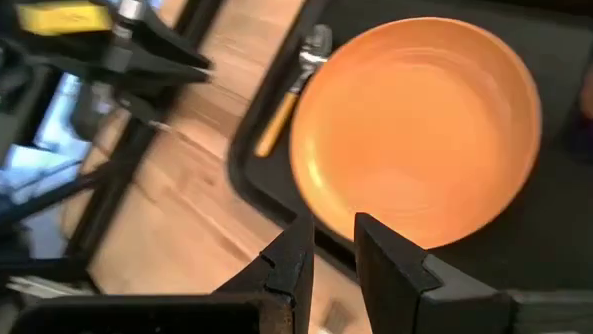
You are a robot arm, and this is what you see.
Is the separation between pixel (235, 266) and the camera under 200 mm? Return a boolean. false
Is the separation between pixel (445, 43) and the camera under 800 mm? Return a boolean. true
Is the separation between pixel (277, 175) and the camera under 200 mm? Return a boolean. false
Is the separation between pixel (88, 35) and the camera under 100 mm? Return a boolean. false
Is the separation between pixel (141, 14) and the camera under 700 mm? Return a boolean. true
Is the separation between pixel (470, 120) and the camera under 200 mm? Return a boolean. false
